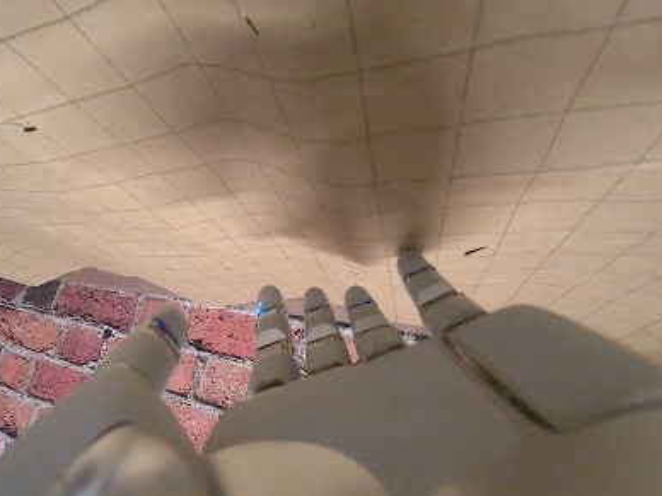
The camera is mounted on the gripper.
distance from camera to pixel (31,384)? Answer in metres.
Around 0.591 m.
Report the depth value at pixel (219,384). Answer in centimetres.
51.9 cm or so.
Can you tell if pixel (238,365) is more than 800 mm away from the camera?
No.
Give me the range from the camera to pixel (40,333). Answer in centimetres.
62.1 cm or so.
